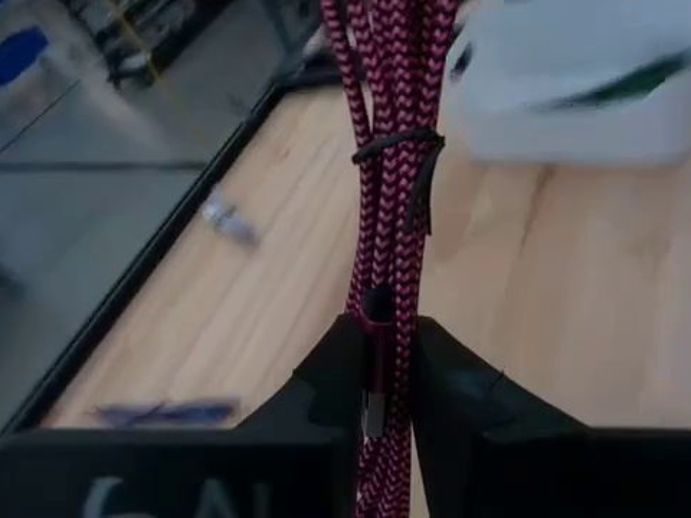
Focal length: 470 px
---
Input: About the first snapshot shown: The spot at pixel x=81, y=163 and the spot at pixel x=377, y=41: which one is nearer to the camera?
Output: the spot at pixel x=377, y=41
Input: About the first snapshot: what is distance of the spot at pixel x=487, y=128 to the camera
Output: 39.7 cm
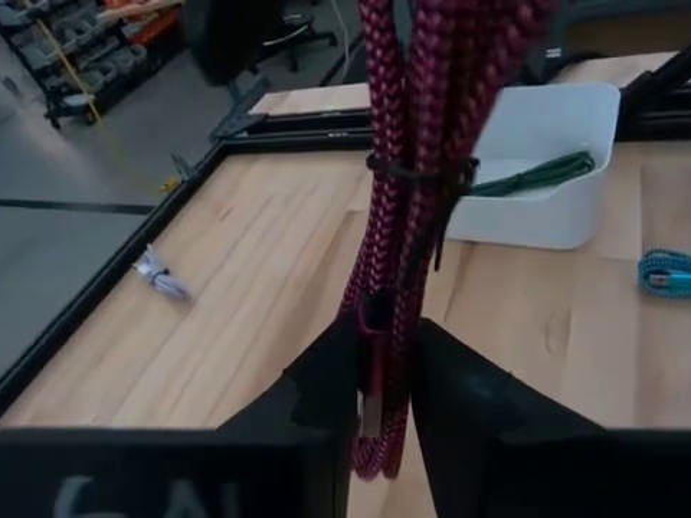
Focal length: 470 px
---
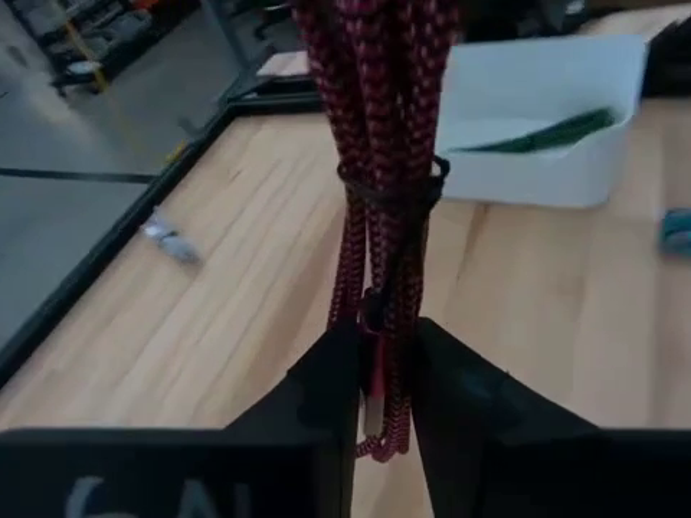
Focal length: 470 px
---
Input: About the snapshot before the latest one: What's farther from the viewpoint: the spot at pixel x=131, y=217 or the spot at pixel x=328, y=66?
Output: the spot at pixel x=328, y=66
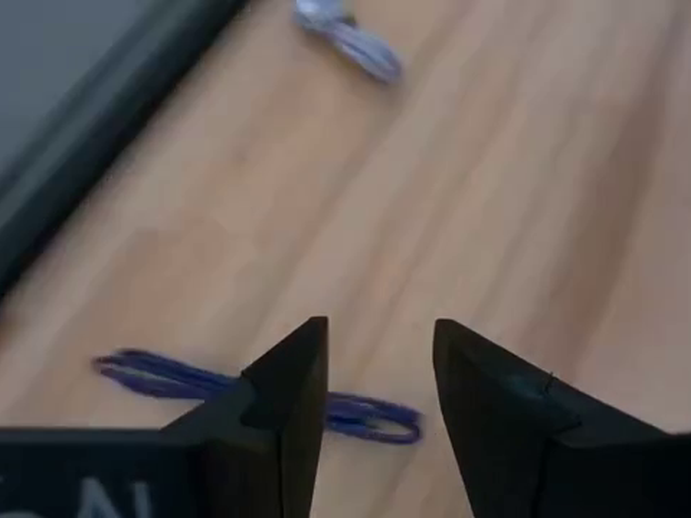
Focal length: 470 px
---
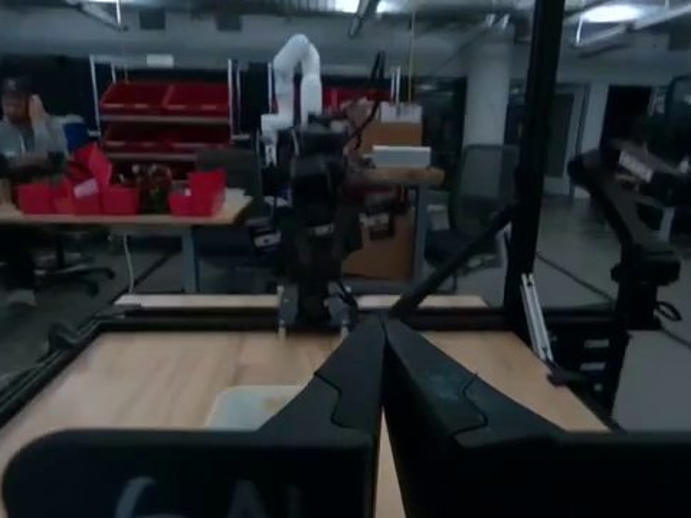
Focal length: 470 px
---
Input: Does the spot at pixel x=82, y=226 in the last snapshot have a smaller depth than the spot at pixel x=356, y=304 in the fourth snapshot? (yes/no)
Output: no
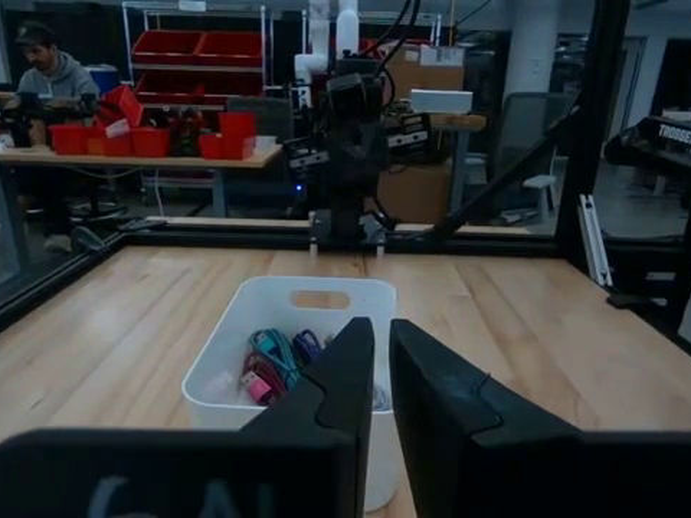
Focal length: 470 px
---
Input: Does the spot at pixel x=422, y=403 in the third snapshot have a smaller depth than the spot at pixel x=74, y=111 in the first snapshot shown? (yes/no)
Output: yes
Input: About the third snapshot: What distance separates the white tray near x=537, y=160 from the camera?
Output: 36.6 cm
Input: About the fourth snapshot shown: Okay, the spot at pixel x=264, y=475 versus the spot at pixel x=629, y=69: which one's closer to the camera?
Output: the spot at pixel x=264, y=475
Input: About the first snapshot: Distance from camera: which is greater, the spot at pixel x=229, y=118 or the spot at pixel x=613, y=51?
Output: the spot at pixel x=229, y=118
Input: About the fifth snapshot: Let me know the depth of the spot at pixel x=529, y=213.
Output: 79.2 cm
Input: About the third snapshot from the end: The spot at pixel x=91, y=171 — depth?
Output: 27.2 cm
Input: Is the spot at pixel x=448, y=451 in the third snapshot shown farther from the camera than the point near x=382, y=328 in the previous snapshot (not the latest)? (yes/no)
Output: no
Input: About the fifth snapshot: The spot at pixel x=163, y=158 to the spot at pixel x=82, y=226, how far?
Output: 170.1 cm
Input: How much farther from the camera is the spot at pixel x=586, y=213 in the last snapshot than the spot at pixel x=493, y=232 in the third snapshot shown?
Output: 32.5 cm
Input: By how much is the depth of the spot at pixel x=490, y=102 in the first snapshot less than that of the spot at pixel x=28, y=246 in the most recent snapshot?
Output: 225.4 cm
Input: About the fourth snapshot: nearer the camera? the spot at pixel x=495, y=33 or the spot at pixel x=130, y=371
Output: the spot at pixel x=130, y=371
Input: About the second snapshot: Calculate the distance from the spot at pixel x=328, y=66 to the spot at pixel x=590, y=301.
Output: 293.8 cm
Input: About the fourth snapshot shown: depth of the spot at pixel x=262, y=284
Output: 24.7 cm
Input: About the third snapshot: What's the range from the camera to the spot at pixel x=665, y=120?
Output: 43.0 cm
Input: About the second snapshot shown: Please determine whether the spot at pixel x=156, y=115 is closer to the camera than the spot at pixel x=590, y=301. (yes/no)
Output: no
